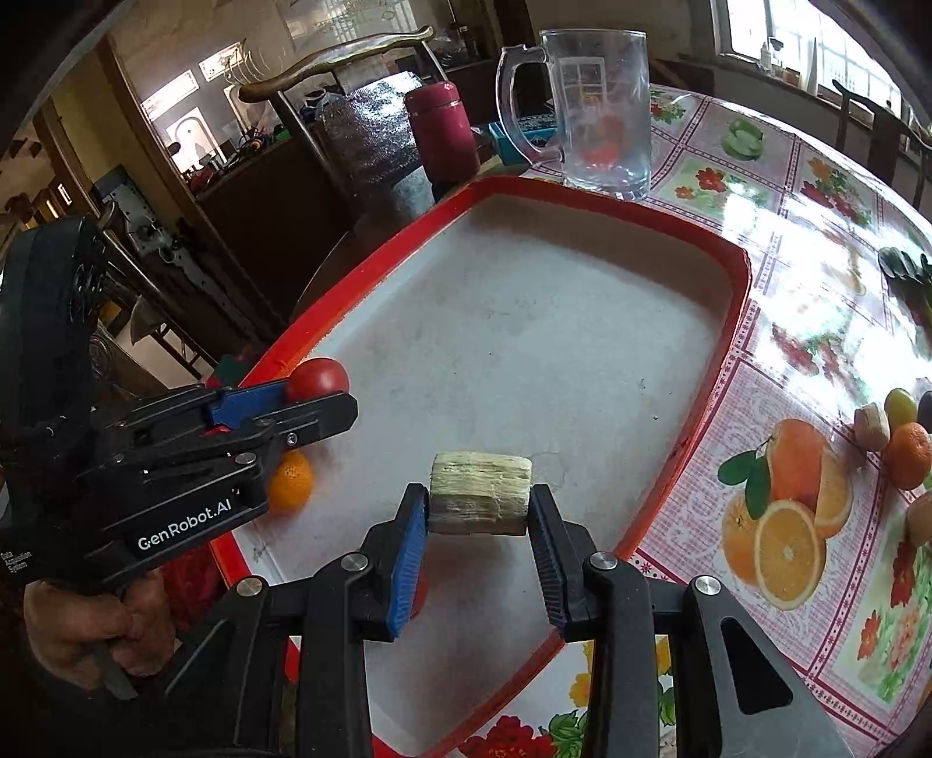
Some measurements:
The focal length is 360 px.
Which way, right or left in the camera's view, would the tomato at (318, 377) move if kicked on the side turned toward the beige cut chunk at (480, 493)?
[1] right
[2] left
[2] left
If the robot clears objects from left to right in the image, which does it pick first, the beige cut chunk or the tomato at (318, 377)?
[1] the beige cut chunk
[2] the tomato
[2] the tomato
If this photo were flipped upside down, would the beige cut chunk appear above the tomato at (318, 377)?
[1] yes
[2] no
[1] yes
